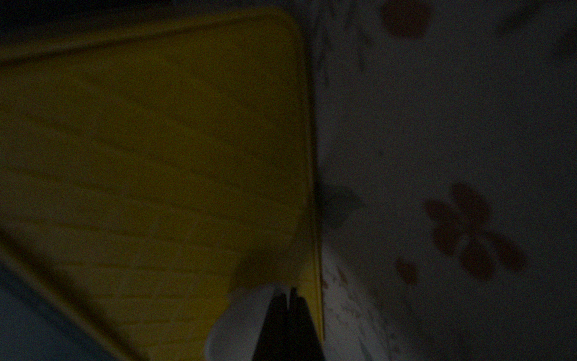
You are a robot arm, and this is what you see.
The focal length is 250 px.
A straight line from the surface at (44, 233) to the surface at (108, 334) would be 3.5 cm long.
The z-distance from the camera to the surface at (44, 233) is 5.3 cm.
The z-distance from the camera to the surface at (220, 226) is 7.5 cm.
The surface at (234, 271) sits 8.6 cm from the camera.
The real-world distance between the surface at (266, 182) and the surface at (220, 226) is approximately 1.8 cm.
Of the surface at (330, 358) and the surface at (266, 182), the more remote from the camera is the surface at (330, 358).
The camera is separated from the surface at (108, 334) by 7.2 cm.
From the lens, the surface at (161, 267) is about 7.2 cm away.
